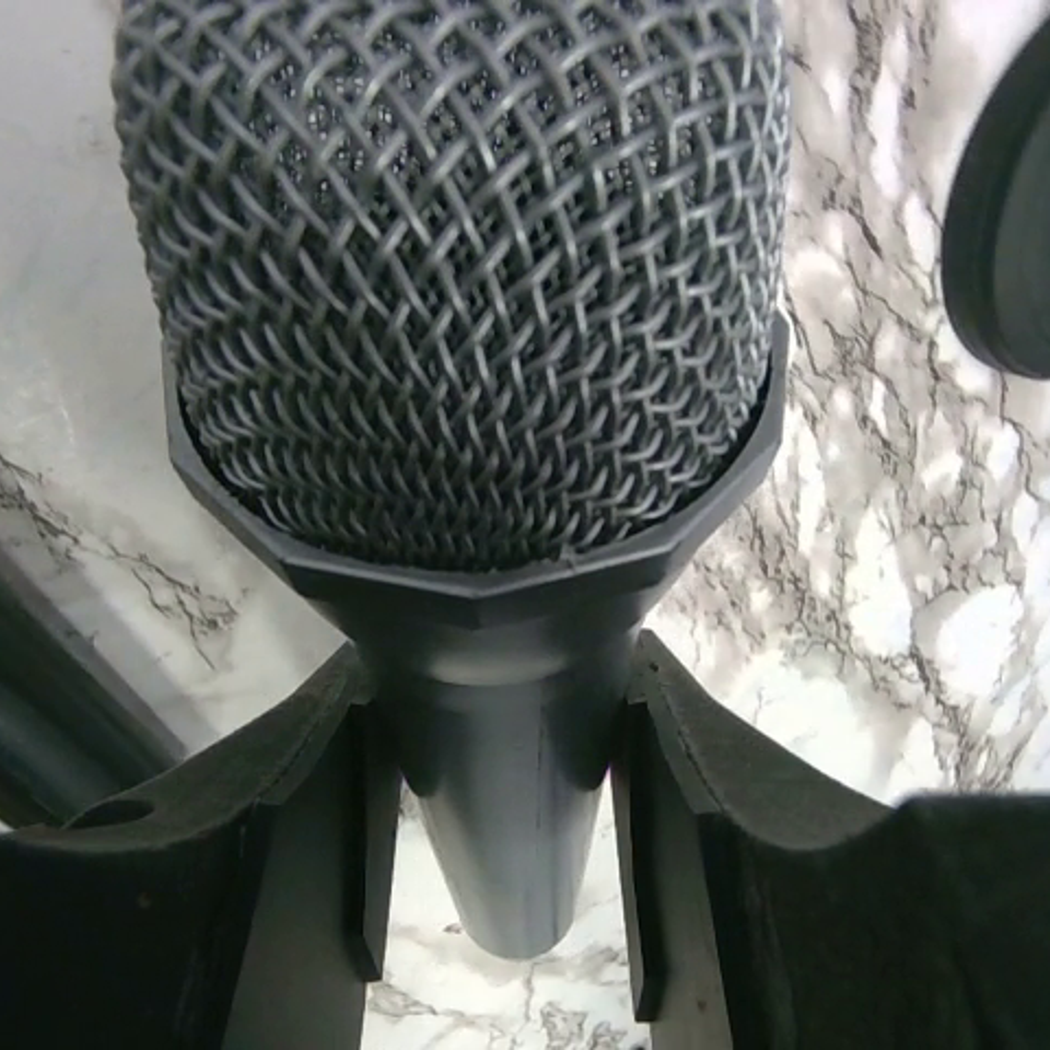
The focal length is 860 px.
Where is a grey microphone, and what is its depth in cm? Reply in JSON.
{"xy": [464, 329], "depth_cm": 6.5}
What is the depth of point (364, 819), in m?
0.101
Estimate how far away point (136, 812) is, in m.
0.071
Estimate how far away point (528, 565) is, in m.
0.077
